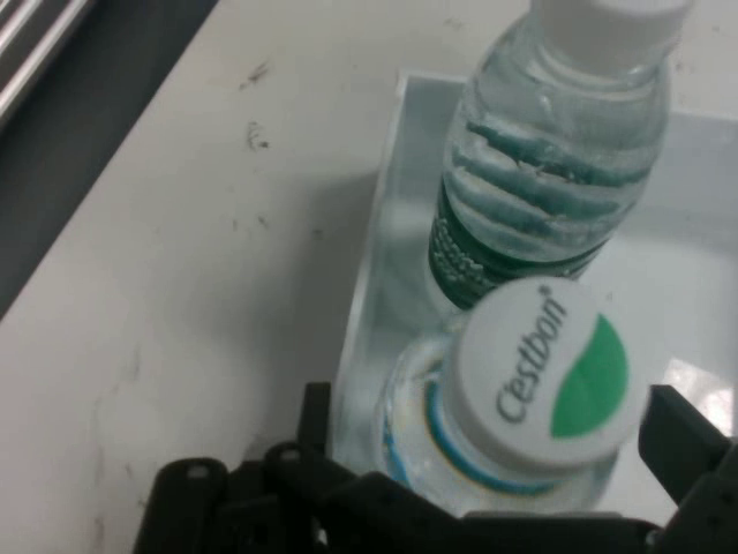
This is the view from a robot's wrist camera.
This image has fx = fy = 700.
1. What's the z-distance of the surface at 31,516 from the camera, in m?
approximately 0.287 m
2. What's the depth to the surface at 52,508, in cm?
approximately 28.8 cm
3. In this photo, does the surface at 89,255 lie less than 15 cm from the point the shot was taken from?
no
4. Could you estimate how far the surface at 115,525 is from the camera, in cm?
approximately 28.5 cm
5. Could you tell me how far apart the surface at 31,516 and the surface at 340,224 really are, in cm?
approximately 18.0 cm
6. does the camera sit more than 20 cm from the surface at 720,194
yes
